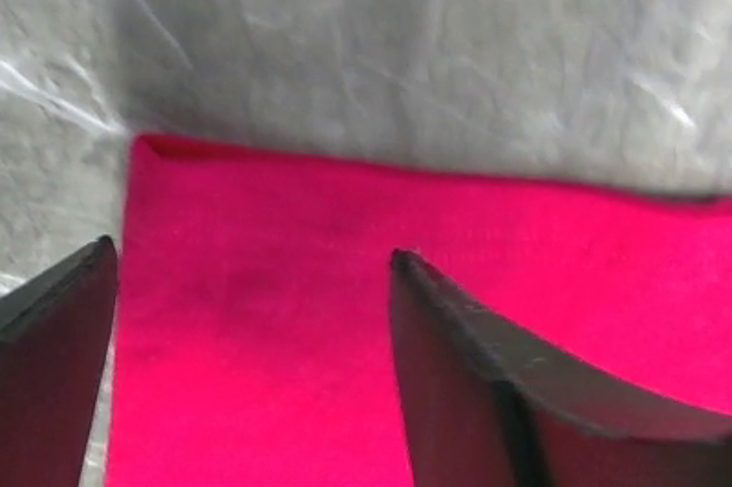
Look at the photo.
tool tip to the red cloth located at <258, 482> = 10.5 cm
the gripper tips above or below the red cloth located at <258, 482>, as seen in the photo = above
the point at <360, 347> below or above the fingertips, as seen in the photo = below
